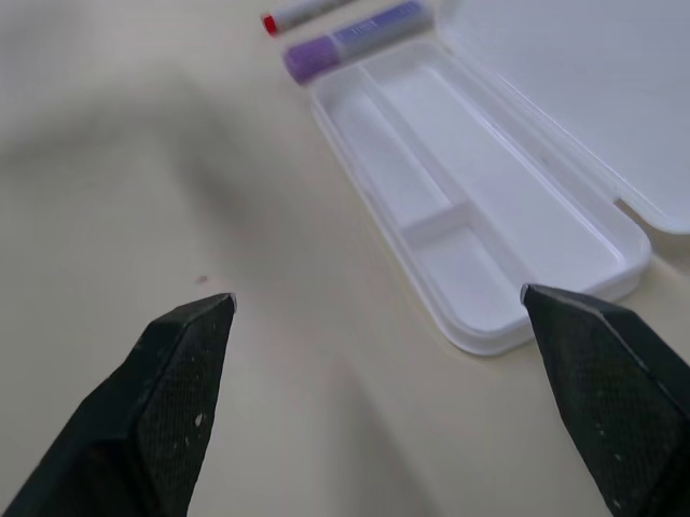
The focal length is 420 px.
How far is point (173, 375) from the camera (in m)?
0.067
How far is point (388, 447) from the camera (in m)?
0.169
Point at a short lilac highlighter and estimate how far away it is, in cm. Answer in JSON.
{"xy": [356, 40], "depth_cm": 30.5}
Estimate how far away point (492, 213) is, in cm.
22.2
